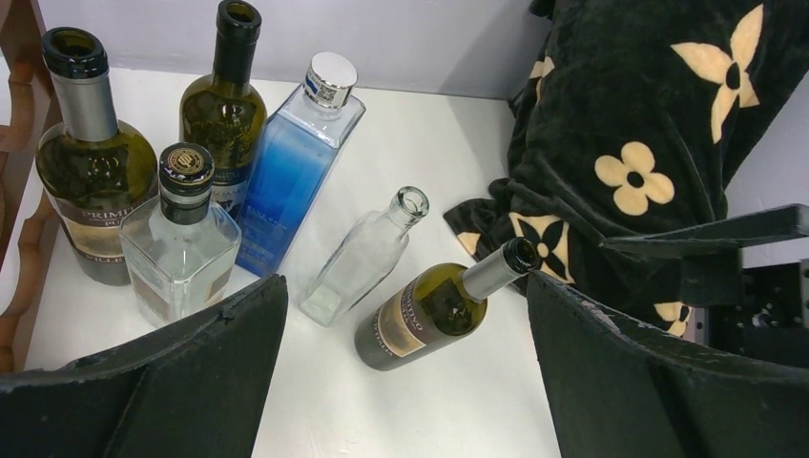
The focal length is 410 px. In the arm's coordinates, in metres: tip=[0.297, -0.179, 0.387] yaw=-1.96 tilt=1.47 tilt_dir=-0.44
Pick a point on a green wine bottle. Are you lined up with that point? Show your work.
Green wine bottle: at (223, 110)
Going straight down, the gripper lands at: (251, 422)
Offset right in the image ≈ -0.095 m
Offset up in the image ≈ 0.212 m
Image right, in the arm's axes = (cos(yaw), sin(yaw)) = (cos(-1.96), sin(-1.96)) = (-0.379, -0.925)
Image up, in the arm's axes = (-sin(yaw), cos(yaw)) = (0.925, -0.379)
Move = offset right × image right + offset up × image up = -0.095 × (-0.379, -0.925) + 0.212 × (0.925, -0.379) = (0.232, 0.008) m
New position = tip + move = (0.297, -0.179) + (0.232, 0.008) = (0.529, -0.171) m
Length of the move = √(0.232² + 0.008²) = 0.232 m
Lined up (within 0.02 m)? 0.232 ≥ 0.02, so no
